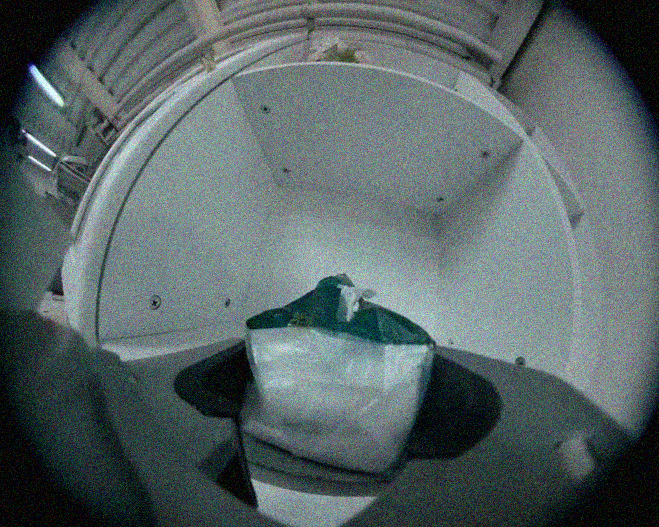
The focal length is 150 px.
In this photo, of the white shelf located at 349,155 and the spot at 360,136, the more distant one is the white shelf located at 349,155.
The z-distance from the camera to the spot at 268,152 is 0.25 meters.
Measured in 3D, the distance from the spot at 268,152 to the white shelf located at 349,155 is 0.15 meters.
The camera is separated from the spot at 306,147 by 0.24 meters.
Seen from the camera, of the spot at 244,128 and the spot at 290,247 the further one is the spot at 290,247.
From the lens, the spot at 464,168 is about 0.20 meters away.
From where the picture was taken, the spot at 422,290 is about 0.31 meters away.
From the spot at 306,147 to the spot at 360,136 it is 0.10 meters.
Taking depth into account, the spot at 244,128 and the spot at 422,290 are 0.45 meters apart.
